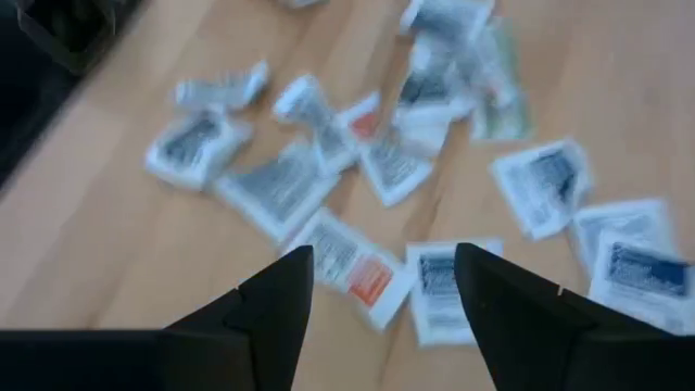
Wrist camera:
Query: Which way, and how far, should the hand shift sideways to be centered on the small white packet at (189, 153)?
Result: left by 0.099 m
Query: How much does the wrist need to advance for the fingertips to be even with the small white packet at (189, 153)?
Result: 0.094 m
Query: Report the small white packet at (189, 153)'s offset above or below the gripper's aim line in the gripper's own frame.
Result: up by 0.010 m
